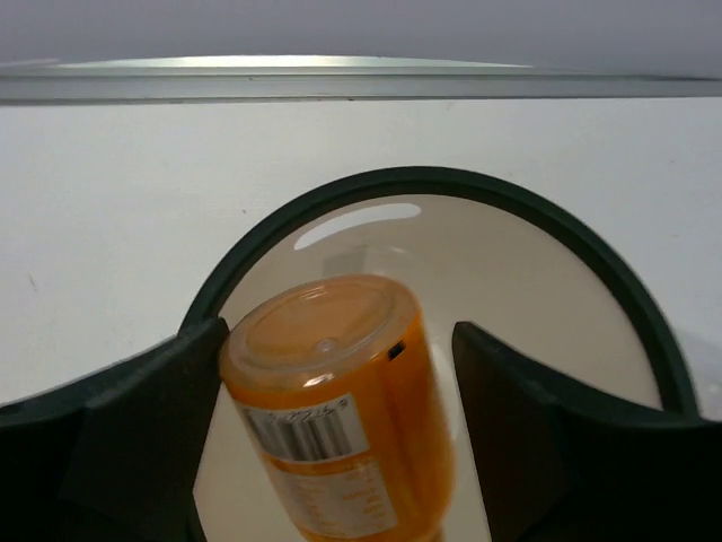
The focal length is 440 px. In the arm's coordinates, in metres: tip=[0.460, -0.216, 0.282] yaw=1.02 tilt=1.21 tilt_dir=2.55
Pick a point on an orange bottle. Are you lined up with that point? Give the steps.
Orange bottle: at (327, 369)
Going straight down, the gripper lands at: (323, 388)
Error right in the picture ~ -0.005 m
Error up in the picture ~ -0.017 m (measured in the arm's xy plane; from this camera angle, the point appears above the landing spot)
Picture right, in the arm's axes = (cos(yaw), sin(yaw)) = (cos(1.02), sin(1.02)) = (0.523, 0.852)
Picture up, in the arm's axes = (-sin(yaw), cos(yaw)) = (-0.852, 0.523)
Move = error right * picture right + error up * picture up = -0.005 * (0.523, 0.852) + (-0.017) * (-0.852, 0.523) = (0.012, -0.013) m
Target = tip + move = (0.460, -0.216) + (0.012, -0.013) = (0.472, -0.229) m
Distance to move = sqrt(0.012**2 + (-0.013)**2) = 0.018 m
Lined up (within 0.02 m)? 0.018 < 0.02, so yes
